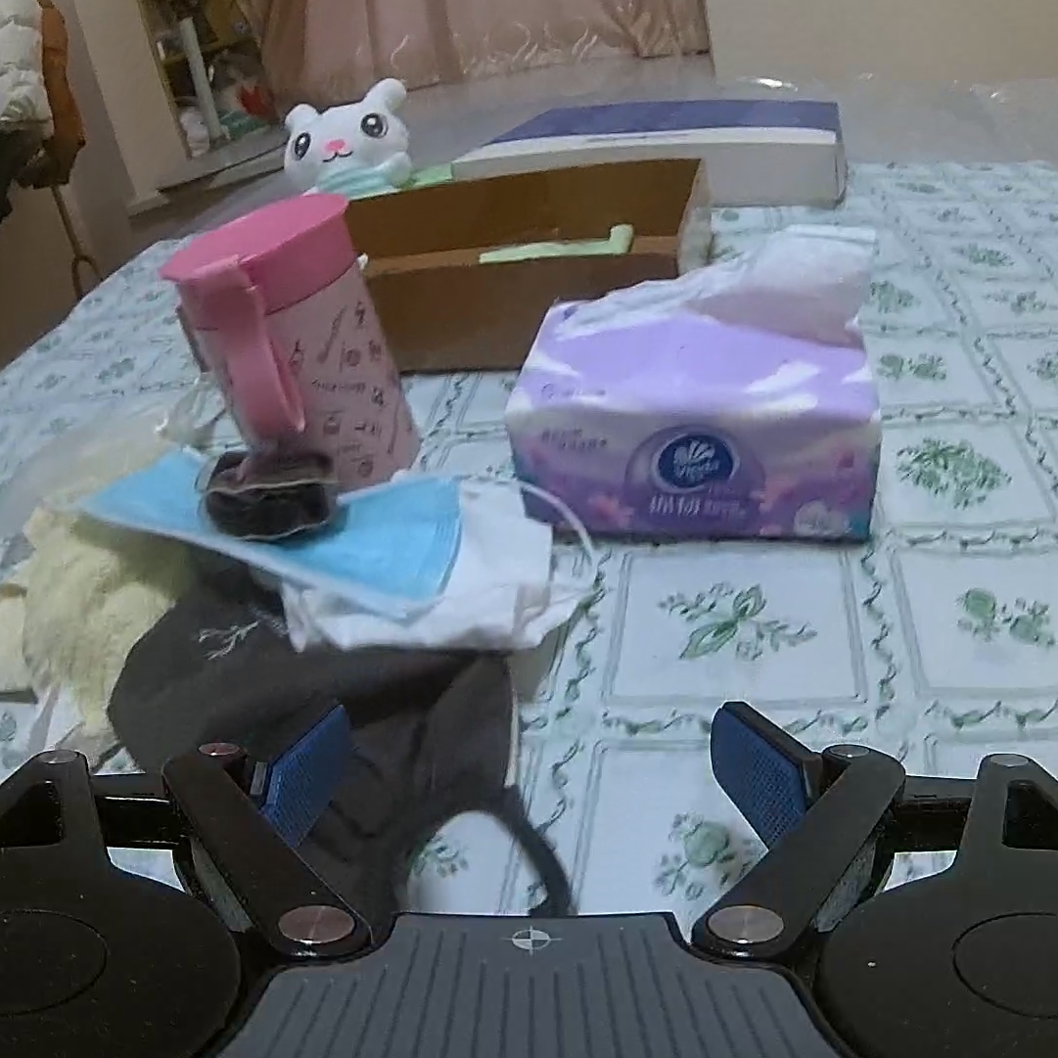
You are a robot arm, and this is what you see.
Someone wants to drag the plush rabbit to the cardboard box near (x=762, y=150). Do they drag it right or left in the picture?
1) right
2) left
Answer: 1)
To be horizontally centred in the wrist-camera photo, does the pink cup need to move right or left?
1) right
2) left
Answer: 1)
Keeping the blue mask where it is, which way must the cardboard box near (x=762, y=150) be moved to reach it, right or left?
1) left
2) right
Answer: 1)
